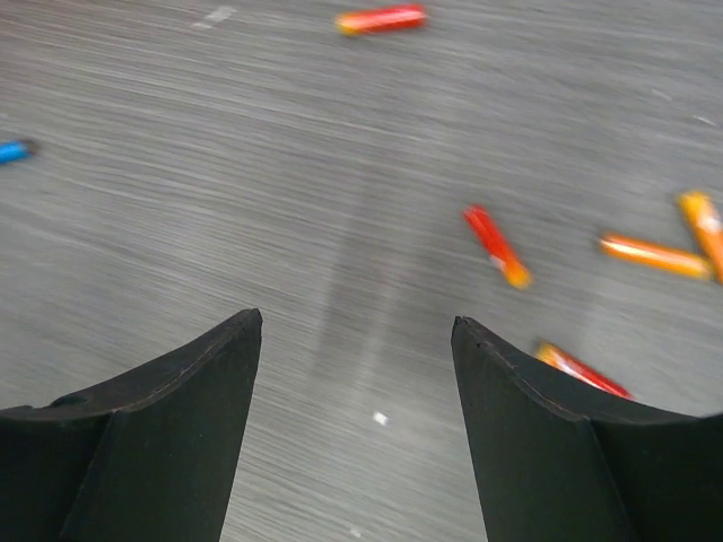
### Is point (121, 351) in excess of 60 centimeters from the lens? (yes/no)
no

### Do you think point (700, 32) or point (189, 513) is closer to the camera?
point (189, 513)

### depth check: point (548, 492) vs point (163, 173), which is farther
point (163, 173)

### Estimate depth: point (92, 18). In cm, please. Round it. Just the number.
26

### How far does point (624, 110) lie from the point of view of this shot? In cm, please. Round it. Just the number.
20

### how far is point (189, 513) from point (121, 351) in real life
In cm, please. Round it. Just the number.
20

